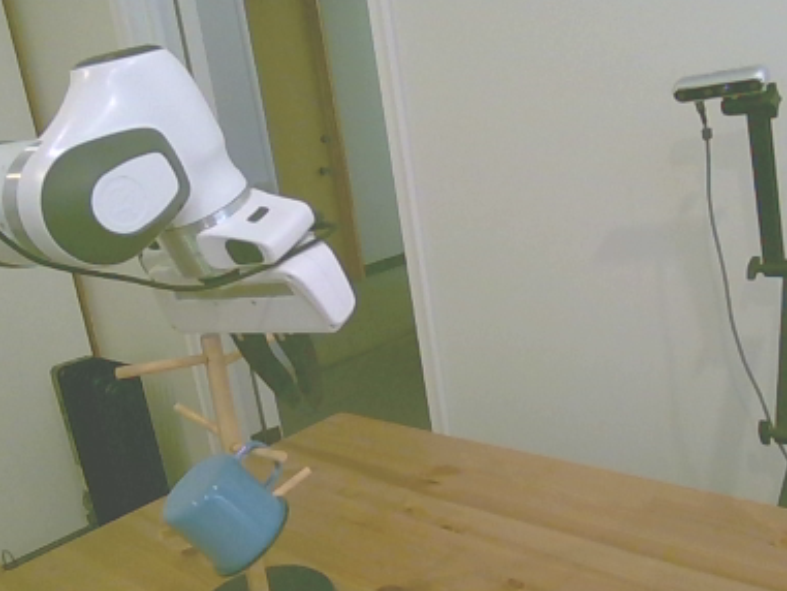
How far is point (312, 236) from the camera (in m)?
0.67
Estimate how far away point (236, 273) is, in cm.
68.2
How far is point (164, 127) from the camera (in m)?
0.60
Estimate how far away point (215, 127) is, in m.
0.64
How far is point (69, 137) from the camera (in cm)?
55.5
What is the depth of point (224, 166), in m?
0.65
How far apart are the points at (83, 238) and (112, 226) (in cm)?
2.0
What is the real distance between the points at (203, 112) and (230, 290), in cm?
15.5
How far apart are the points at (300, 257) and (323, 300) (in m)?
0.04
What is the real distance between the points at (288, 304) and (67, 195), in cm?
19.8
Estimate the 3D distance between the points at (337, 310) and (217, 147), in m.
0.16
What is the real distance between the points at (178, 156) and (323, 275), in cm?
14.2
